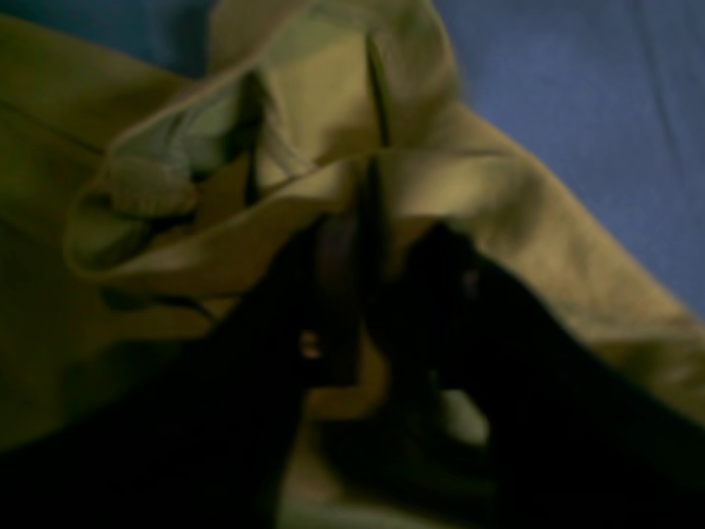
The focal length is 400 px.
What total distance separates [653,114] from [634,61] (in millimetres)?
17

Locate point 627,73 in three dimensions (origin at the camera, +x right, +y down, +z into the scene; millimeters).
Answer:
(81, -56, 111)

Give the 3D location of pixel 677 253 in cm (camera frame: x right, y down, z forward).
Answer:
(9.7, -0.3, 11.1)

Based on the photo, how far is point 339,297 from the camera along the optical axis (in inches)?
3.40

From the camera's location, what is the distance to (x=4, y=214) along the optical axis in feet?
0.438

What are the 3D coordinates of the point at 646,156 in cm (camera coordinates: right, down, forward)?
(8.8, -3.2, 11.1)

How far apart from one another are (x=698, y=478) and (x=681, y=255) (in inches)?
3.77

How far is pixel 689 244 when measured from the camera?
110 millimetres

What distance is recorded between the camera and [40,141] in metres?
0.131

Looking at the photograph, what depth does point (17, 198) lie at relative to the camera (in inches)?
5.23

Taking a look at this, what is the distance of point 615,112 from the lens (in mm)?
112

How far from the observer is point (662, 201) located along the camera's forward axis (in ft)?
0.363

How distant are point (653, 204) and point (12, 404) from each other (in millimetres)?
200

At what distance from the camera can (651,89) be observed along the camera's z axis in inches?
4.32

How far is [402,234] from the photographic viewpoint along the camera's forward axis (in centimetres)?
9.7
